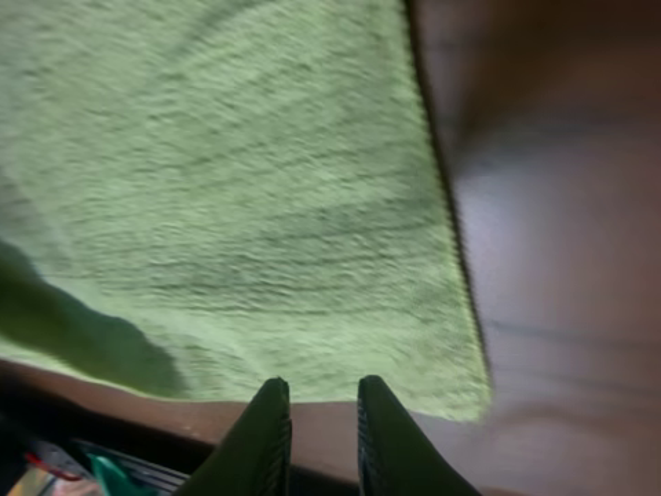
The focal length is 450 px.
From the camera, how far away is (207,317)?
181mm

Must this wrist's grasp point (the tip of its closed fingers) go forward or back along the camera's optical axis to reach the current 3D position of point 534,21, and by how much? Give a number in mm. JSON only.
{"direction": "back", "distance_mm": 17}

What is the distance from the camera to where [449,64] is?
0.09 meters

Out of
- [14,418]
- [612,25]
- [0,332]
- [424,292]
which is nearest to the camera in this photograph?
[612,25]

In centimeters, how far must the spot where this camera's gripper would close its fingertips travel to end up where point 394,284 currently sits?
4.9

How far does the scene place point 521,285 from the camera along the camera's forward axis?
0.380 feet

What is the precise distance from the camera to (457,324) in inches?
5.26

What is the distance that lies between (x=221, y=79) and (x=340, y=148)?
3.4cm

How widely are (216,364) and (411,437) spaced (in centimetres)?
15.7

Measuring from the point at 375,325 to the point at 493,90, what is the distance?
0.275ft

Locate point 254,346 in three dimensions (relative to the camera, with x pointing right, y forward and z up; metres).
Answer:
(-0.032, 0.183, -0.041)

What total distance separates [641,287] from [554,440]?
0.07 meters

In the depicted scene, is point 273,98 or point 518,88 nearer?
point 518,88

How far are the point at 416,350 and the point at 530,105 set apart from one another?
88mm

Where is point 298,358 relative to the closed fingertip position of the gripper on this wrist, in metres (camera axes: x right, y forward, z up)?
(-0.010, 0.083, -0.010)

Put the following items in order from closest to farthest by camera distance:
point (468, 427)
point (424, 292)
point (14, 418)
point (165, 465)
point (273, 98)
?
point (273, 98), point (424, 292), point (468, 427), point (165, 465), point (14, 418)

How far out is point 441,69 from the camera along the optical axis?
3.48 inches

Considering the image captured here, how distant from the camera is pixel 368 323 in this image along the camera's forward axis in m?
0.15

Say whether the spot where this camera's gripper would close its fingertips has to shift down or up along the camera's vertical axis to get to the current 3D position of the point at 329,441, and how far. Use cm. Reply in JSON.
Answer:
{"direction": "down", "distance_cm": 6.0}

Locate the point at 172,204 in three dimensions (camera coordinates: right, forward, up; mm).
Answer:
(-51, 144, 14)

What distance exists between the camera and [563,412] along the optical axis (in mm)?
143

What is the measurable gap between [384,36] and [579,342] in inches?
3.68

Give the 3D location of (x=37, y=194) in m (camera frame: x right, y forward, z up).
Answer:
(-0.114, 0.170, 0.021)

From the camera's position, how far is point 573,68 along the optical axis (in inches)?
3.16

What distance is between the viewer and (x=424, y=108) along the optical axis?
9.5cm

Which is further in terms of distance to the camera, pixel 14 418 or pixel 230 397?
pixel 14 418

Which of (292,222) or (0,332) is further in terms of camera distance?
(0,332)
